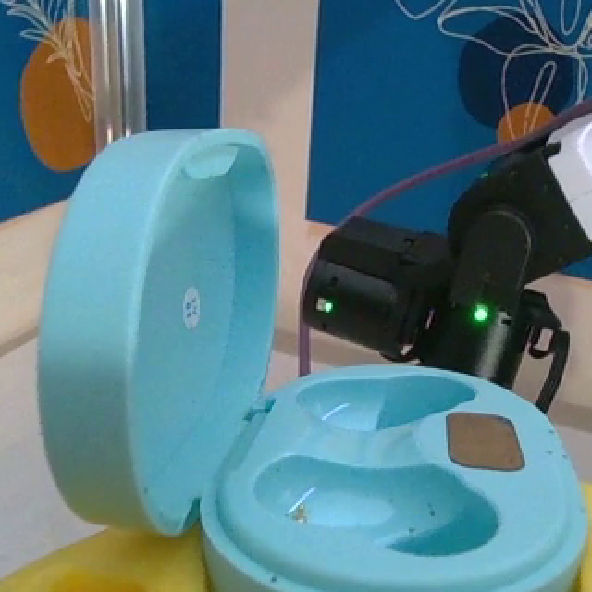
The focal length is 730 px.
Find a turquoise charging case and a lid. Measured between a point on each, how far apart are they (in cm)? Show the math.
Turquoise charging case: at (391, 511), depth ≈ 8.1 cm
Lid: at (156, 433), depth ≈ 8.2 cm
Gap in the image plane ≈ 2.8 cm
Depth gap = 8.2 - 8.1 = 0.1 cm
Straight-line distance = √(gap in the image plane² + depth gap²) = √(2.8² + 0.1²) = 2.8 cm
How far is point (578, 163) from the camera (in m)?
0.340
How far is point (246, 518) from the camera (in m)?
0.072
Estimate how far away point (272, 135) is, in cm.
79.8
